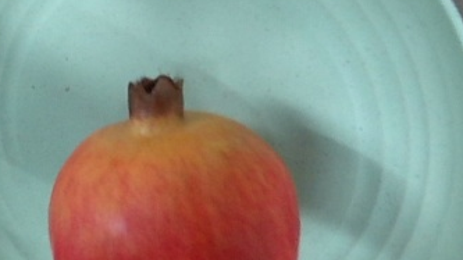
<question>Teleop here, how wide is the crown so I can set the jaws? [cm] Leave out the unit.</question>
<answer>1.7</answer>
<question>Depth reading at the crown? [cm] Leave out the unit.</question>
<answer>16.1</answer>
